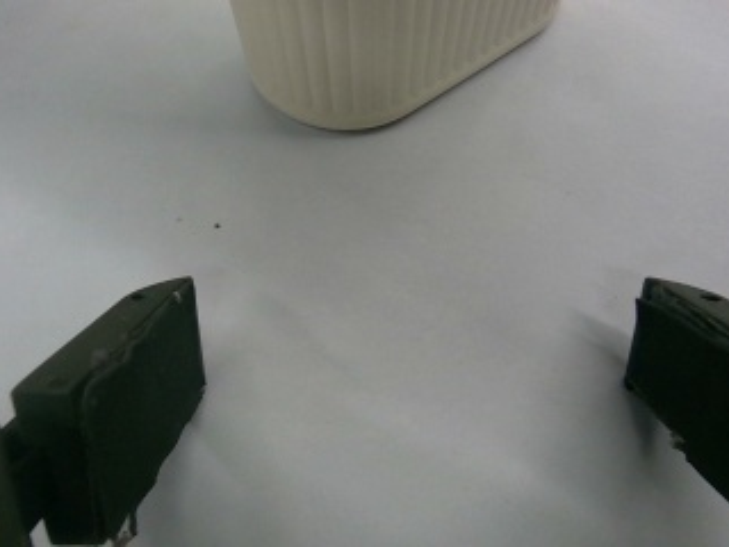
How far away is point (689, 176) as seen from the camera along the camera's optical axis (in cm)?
12.0

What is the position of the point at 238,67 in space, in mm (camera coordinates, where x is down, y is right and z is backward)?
(-58, -36, -140)

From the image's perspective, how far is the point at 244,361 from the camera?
103 mm

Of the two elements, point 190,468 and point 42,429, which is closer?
point 42,429

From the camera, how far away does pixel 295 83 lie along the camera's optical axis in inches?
4.57

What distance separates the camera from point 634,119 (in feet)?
0.421

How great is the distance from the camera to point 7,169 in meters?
0.126

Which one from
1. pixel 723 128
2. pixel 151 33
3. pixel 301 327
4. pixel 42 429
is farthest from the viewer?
pixel 151 33

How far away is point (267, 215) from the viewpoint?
0.118m

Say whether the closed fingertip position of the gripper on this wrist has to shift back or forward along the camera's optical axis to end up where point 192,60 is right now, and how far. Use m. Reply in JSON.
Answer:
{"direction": "forward", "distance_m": 0.029}

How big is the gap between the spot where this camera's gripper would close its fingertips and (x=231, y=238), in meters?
0.044

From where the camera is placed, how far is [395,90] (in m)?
0.117

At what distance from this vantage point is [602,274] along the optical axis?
0.359 feet

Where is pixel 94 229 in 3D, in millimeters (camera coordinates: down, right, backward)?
(-11, -64, -117)

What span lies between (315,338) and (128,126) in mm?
78

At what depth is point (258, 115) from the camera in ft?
0.432

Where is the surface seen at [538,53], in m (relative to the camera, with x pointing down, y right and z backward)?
(-0.063, 0.050, -0.140)

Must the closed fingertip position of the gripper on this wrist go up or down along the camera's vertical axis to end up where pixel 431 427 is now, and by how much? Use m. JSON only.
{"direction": "down", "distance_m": 0.023}

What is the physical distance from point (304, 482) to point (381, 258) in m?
0.049

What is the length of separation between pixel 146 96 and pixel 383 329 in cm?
9.3

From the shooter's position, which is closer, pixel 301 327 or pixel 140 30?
pixel 301 327

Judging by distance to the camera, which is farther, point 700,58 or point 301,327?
point 700,58

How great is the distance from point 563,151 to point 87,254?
0.118m

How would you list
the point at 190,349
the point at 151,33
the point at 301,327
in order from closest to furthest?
the point at 190,349 → the point at 301,327 → the point at 151,33

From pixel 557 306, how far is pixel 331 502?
2.41 inches

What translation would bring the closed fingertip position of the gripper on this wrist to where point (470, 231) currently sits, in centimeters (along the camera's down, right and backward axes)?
(-1.6, 1.4, -0.3)

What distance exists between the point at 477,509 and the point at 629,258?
65 mm
